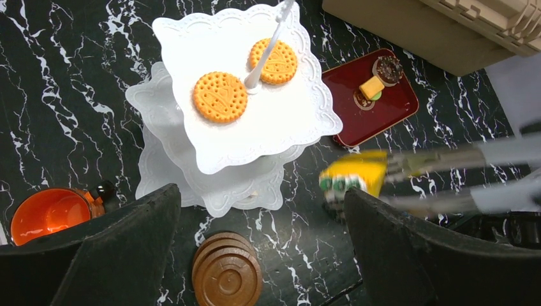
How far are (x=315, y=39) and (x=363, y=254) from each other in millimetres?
575

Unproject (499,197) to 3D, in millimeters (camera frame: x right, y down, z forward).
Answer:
(127, 23, 148)

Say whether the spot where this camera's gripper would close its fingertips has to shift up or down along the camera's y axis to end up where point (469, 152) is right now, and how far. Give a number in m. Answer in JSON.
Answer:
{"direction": "up", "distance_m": 0.020}

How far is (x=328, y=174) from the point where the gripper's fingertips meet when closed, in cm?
10.1

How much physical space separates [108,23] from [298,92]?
0.411m

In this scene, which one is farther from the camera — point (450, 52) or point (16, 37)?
point (450, 52)

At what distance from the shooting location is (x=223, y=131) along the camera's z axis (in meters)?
0.246

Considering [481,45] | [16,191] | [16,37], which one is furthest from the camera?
[481,45]

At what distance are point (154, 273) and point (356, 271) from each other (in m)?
0.517

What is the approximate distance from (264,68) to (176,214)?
6.53 inches

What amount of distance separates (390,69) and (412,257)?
0.628m

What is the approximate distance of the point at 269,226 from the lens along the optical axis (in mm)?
508

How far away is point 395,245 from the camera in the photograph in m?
0.090

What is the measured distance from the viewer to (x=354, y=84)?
611 millimetres

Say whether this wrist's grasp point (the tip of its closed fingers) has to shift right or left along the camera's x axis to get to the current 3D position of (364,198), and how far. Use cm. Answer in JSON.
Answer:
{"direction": "right", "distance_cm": 4.6}

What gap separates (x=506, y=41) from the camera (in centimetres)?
52.8

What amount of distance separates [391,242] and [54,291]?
3.76 inches

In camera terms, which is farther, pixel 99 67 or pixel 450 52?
pixel 450 52

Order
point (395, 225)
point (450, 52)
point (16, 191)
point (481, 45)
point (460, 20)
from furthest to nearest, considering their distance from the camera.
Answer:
point (450, 52) > point (481, 45) > point (460, 20) > point (16, 191) > point (395, 225)

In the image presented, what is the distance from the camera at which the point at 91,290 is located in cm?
7.4

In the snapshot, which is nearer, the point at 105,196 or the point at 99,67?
the point at 105,196

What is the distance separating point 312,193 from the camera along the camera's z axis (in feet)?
1.782

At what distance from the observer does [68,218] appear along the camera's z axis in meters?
0.405

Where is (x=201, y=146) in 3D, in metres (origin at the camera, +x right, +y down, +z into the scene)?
(-0.054, -0.007, 0.235)

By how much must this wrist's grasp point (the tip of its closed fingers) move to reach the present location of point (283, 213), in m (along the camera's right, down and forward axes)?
(0.036, 0.091, 0.370)

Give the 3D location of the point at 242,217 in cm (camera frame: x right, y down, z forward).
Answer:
(-4.2, 11.1, 49.6)

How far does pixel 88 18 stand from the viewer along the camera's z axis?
47.5cm
